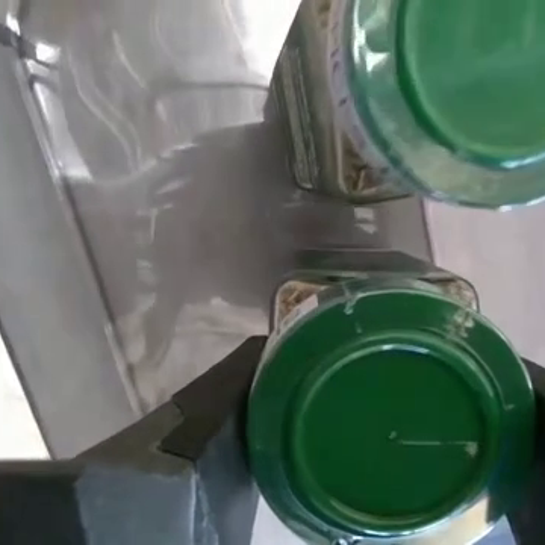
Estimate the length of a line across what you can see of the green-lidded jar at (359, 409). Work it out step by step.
Physical span ≈ 4.4 cm
Opposite edges: (249, 408), (533, 412)
Span in pixels = sqrt((533 - 249)^2 + (412 - 408)^2) = 284 px
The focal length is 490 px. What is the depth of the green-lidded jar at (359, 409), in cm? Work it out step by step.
Distance from the camera = focal length * physical span / span in pixels = 490 * 4.4 / 284 = 7.6 cm
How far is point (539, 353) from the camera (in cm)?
20.9
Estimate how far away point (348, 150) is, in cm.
8.8
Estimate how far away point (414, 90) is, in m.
0.06
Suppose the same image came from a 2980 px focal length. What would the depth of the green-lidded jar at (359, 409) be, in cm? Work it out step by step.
Distance from the camera = focal length * physical span / span in pixels = 2980 * 4.4 / 284 = 46.2 cm
